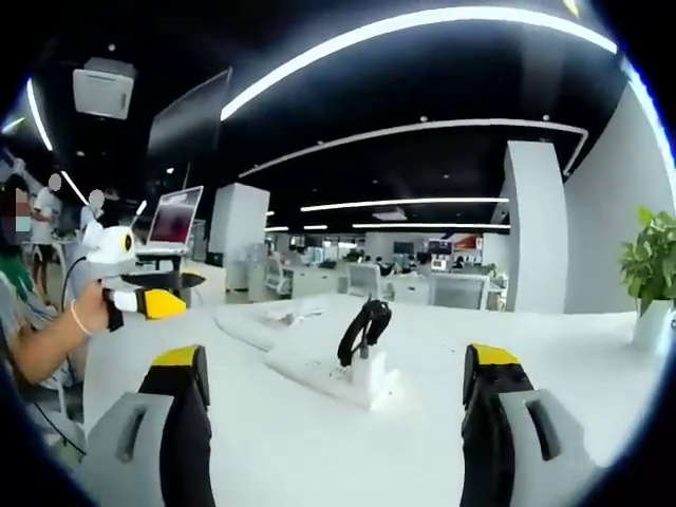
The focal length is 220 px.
The camera is separated from the point at (x=239, y=231) by 4.26 m.
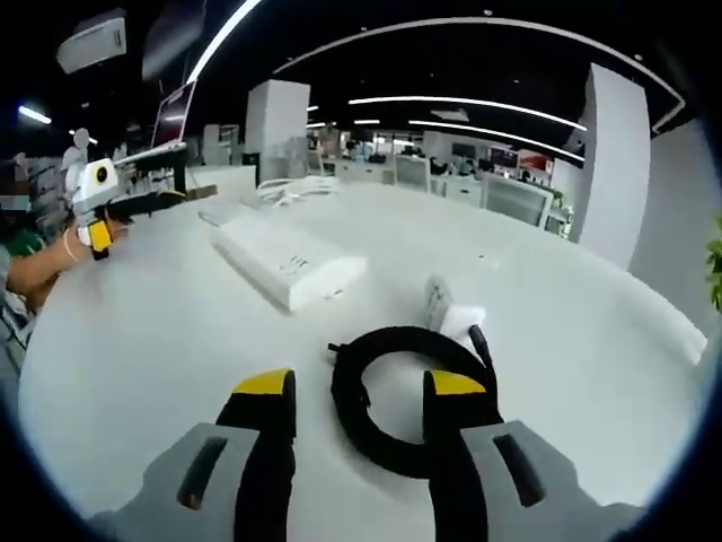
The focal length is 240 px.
The camera is separated from the point at (x=475, y=283) by 0.28 m.
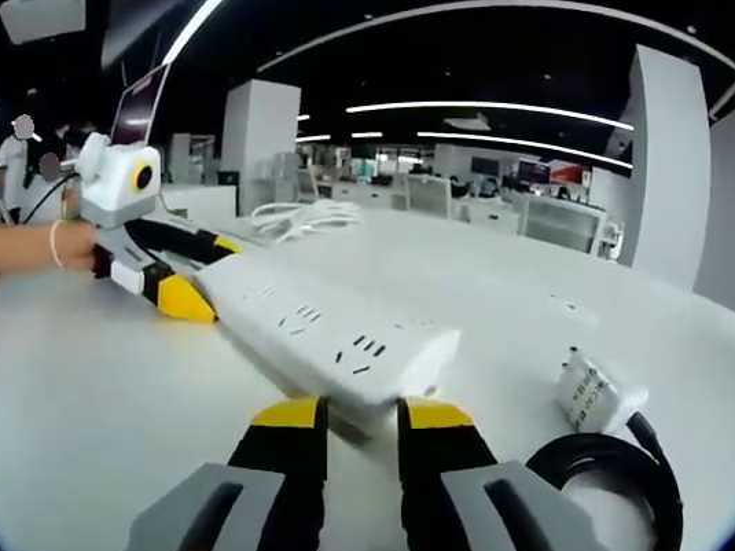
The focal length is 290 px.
The camera is separated from the point at (x=234, y=466) by 0.06 m.
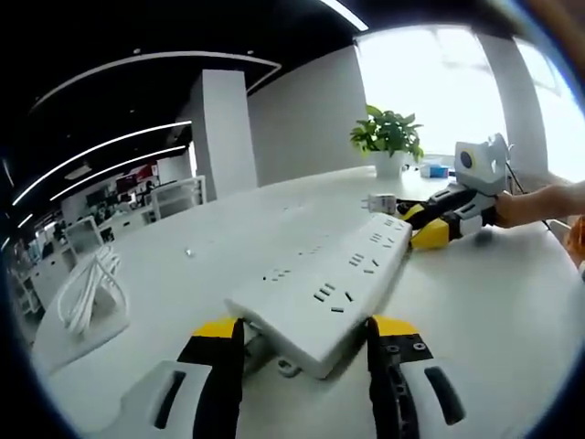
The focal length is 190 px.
The camera is separated from the point at (x=221, y=164) by 2.29 m.
